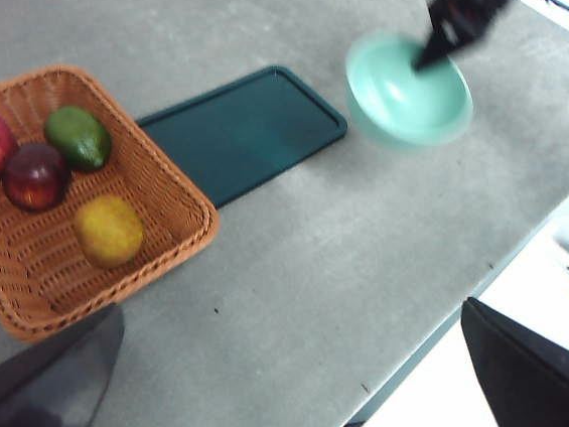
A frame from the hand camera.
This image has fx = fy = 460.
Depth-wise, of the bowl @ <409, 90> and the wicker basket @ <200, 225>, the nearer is the wicker basket.
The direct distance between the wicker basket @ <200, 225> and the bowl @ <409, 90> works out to 11.4 inches.
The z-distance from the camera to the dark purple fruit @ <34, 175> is 17.2 inches.
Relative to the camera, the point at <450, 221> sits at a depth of 22.2 inches.
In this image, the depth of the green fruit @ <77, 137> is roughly 18.7 inches.
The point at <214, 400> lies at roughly 15.9 inches from the camera.
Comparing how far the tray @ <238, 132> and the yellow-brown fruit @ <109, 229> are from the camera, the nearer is the yellow-brown fruit.
